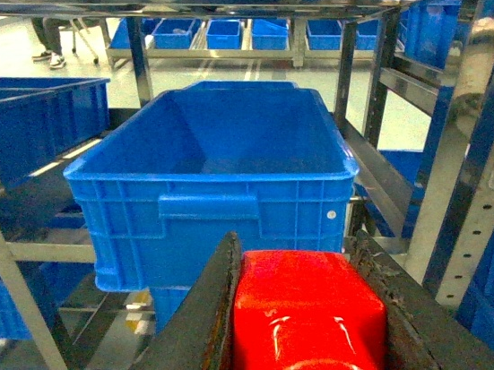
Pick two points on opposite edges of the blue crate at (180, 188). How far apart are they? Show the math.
True size: about 32.9 cm
Endpoints: (83, 211), (348, 149)
Apparent size = sqrt((348 - 83)^2 + (211 - 149)^2) = 272 px
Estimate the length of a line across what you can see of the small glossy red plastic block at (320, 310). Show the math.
True size: about 2.9 cm
Endpoints: (234, 310), (385, 310)
Apparent size = 385 - 234 = 151 px
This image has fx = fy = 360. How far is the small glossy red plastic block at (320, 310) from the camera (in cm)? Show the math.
Depth = focal length * true size / apparent size = 360 * 2.9 / 151 = 6.9 cm
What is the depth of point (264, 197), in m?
0.398
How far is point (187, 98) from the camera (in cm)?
78.9
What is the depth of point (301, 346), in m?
0.064
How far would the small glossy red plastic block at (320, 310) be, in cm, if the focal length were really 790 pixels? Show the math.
Depth = focal length * true size / apparent size = 790 * 2.9 / 151 = 15.2 cm
